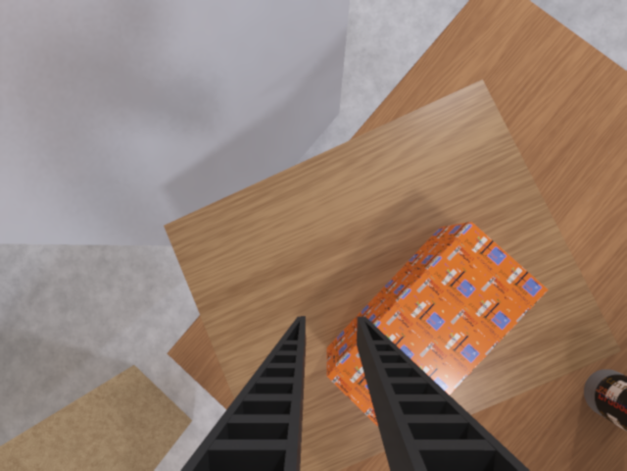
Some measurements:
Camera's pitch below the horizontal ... 86 degrees
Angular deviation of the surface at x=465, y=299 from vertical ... 90 degrees
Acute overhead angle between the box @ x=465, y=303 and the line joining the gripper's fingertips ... 47 degrees
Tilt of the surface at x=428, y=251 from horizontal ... 90 degrees
